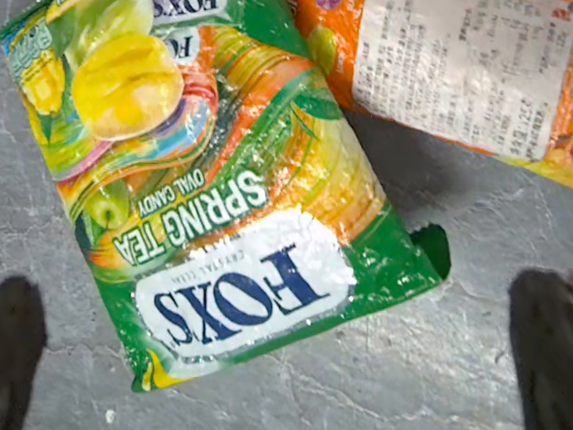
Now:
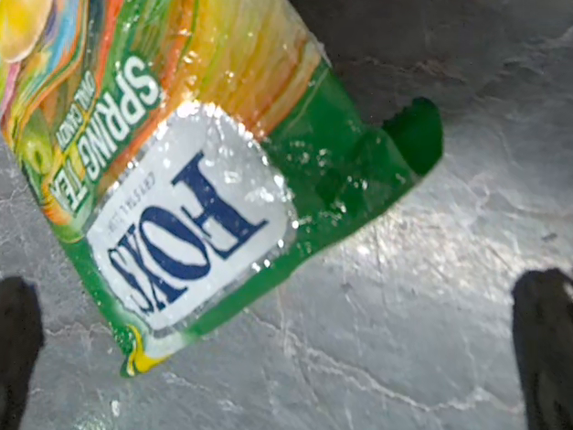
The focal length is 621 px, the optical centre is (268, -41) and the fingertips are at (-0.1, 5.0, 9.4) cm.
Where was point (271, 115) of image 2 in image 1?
[353, 230]
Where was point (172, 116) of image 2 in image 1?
[272, 217]
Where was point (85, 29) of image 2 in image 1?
[206, 141]
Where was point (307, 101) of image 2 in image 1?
[377, 223]
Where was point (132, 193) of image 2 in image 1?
[215, 260]
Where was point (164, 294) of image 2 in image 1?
[215, 332]
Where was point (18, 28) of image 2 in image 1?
[123, 119]
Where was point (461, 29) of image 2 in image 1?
[450, 176]
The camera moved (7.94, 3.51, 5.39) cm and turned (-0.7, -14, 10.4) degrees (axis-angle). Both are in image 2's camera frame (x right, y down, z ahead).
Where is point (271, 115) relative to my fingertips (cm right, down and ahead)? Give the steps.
In image 1: (353, 230)
Lens distortion: small
Without the rotation = (353, 230) rotated by (0.7, 14, -10.4) degrees = (567, 206)
Shift in x = 567 - 271 = 296 px
Pixels from centre = 567 - 268 = 299 px
Depth = (focal length * move right - pixels from centre * move ahead) / shift = (621 * 7.94 - 299 * 5.39) / 296 = (4930.74 - 1611.61) / 296 = 3319.13 / 296 = 11.2 cm
Right of the camera: about 0.1 cm
Down from the camera: about 2.6 cm
From the fingertips = (right, down, depth) - fingertips = (0.1, 2.6, 11.2) - (-0.1, 5.0, 9.4) = (0.2, -2.4, 1.8) cm
Is that point where the fingertips would close? no
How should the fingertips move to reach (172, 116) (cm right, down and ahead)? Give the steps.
In image 1: (272, 217)
Lens distortion: small
Without the rotation = (272, 217) rotated by (0.7, 14, -10.4) degrees = (474, 199)
Shift in x = 474 - 172 = 302 px
Pixels from centre = 474 - 268 = 206 px
Depth = (focal length * move right - pixels from centre * move ahead) / shift = (621 * 7.94 - 206 * 5.39) / 302 = (4930.74 - 1110.34) / 302 = 3820.4 / 302 = 12.7 cm
Right of the camera: about -2.0 cm
Down from the camera: about 3.0 cm
From the fingertips = (right, down, depth) - fingertips = (-2.0, 3.0, 12.7) - (-0.1, 5.0, 9.4) = (-1.9, -2.0, 3.3) cm
Is that point where the fingertips would close? no
